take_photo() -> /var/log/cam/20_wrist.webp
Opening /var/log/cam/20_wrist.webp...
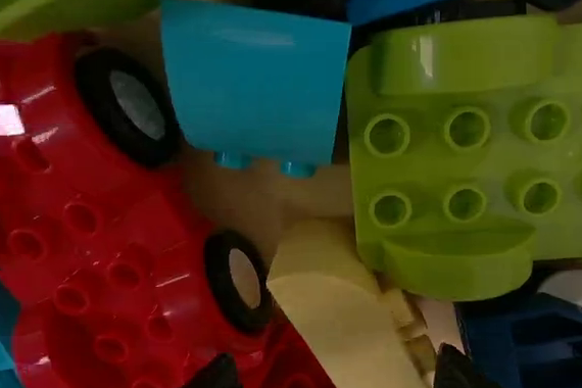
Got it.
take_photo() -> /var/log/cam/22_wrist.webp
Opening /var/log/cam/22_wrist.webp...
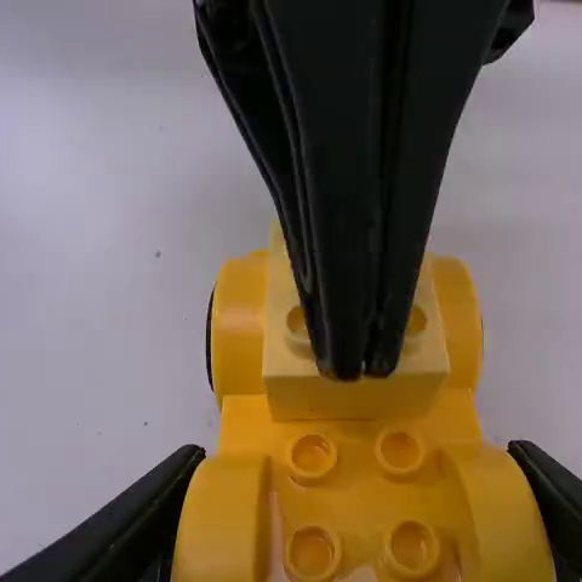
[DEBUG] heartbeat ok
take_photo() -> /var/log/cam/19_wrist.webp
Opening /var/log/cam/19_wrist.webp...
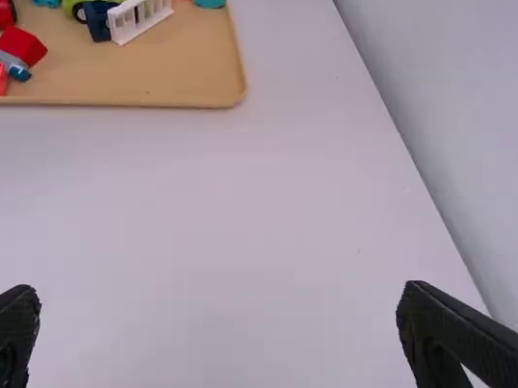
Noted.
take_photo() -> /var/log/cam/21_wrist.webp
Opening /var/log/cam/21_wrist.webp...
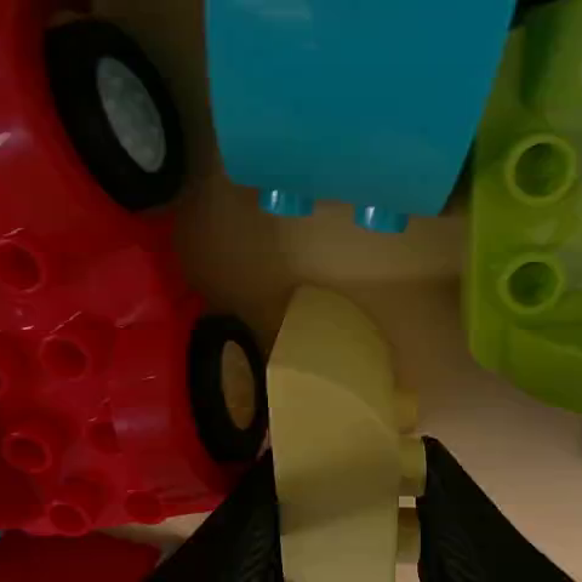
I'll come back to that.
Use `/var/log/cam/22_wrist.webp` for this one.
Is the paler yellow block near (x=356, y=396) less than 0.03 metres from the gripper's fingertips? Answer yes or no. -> Yes.
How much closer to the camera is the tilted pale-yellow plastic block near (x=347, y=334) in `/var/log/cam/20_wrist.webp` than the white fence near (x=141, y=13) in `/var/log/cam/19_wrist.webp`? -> 0.354 metres.
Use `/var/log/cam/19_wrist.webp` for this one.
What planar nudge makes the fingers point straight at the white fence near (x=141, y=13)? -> 0.094 metres to the left, then 0.041 metres up.
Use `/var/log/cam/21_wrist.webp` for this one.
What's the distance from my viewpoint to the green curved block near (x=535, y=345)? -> 0.070 metres.
